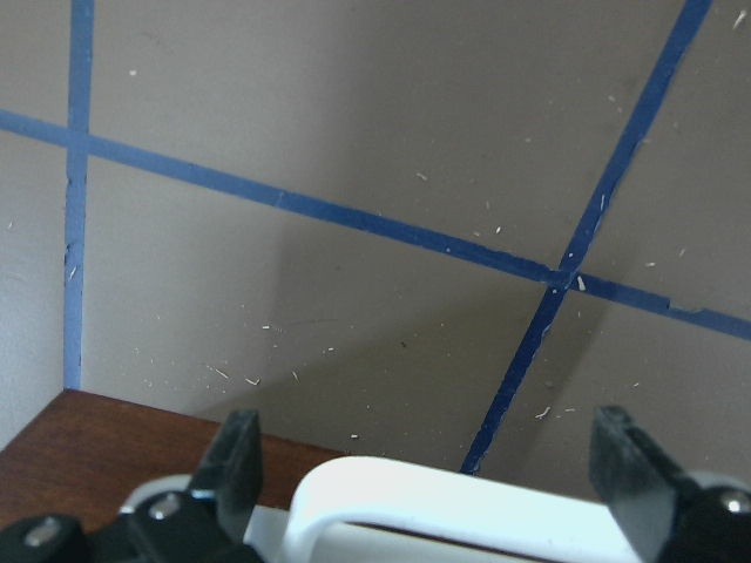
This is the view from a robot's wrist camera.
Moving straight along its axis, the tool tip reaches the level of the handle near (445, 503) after 2.0 cm.
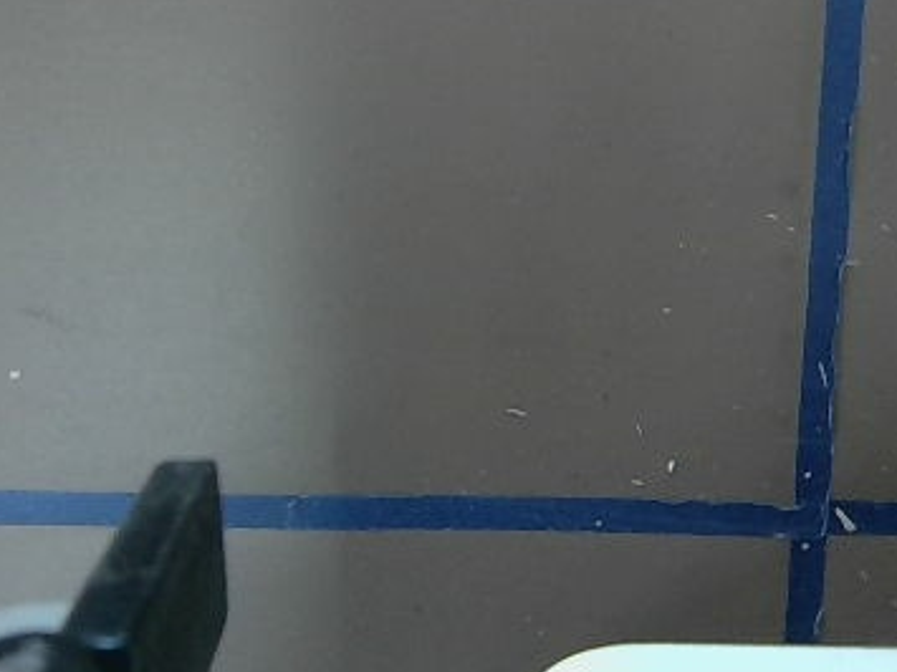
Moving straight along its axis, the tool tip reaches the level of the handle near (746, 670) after 0.7 cm.
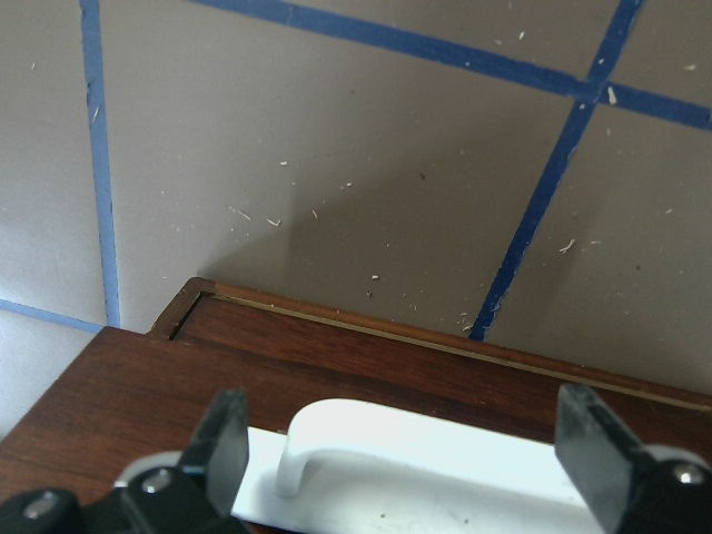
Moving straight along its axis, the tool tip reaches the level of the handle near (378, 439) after 0.5 cm.
